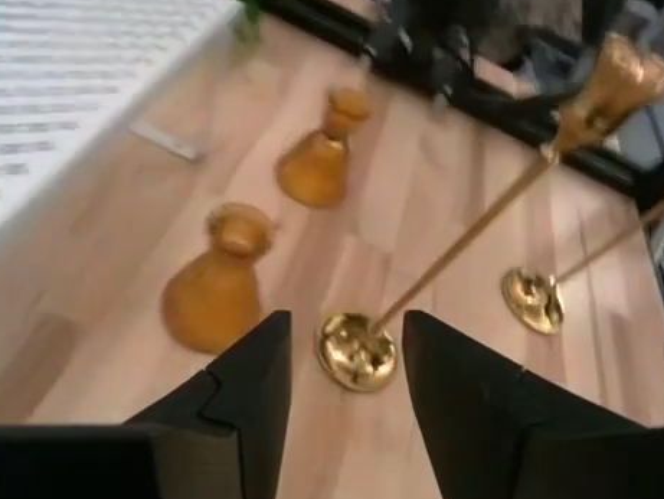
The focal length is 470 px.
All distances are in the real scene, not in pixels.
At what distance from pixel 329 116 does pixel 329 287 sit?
14.5 cm

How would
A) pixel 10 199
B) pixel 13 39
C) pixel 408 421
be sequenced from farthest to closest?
pixel 408 421 > pixel 13 39 > pixel 10 199

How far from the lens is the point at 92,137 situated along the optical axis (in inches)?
8.44

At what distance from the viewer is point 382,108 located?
0.59 metres

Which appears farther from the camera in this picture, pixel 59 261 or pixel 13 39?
pixel 59 261

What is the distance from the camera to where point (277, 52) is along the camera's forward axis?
1.879 feet

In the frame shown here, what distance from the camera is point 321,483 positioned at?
30.0 centimetres

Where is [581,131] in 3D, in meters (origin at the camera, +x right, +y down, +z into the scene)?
(0.103, -0.049, 0.198)

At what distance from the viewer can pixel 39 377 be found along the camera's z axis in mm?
269

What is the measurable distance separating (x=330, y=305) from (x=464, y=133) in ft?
1.20

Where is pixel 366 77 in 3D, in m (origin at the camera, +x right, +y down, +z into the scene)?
(0.045, -0.226, 0.620)

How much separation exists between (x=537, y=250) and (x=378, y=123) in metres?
0.24

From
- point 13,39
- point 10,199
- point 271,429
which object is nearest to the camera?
point 271,429

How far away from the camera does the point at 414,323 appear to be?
0.326 ft

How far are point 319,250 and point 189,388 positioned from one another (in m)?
0.34

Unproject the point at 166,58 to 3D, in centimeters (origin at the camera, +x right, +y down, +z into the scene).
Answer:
(-9.7, -11.1, 26.8)

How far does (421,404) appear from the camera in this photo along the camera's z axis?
0.307ft

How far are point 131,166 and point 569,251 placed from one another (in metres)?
0.49

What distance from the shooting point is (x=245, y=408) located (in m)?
0.06

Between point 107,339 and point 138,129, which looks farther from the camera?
point 138,129

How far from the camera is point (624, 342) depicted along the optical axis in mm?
504

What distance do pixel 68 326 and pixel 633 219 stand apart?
0.71 metres

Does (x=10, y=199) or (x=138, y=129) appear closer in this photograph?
(x=10, y=199)
